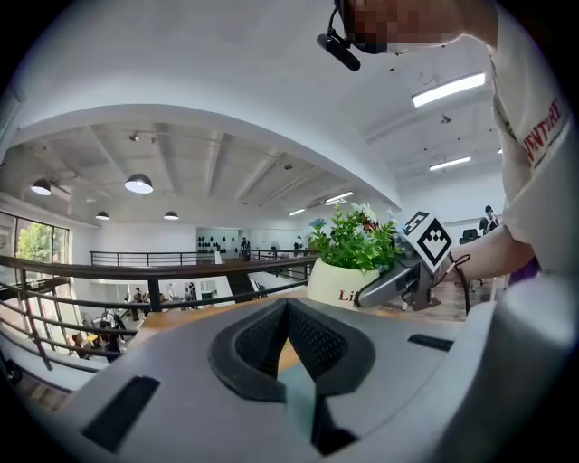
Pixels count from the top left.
Question: Depth estimate for the spot at (276,160), please. Give it in meters.
Answer: Maybe 3.67 m.

Question: depth of the spot at (260,230)
Give it in meters.
Answer: 6.27 m from the camera.

Question: Find the depth of the spot at (399,176). Give it in meters.
Answer: 3.91 m, roughly.

Question: is the spot at (191,310) closer than 1.1 m to the camera
Answer yes or no.
Answer: Yes

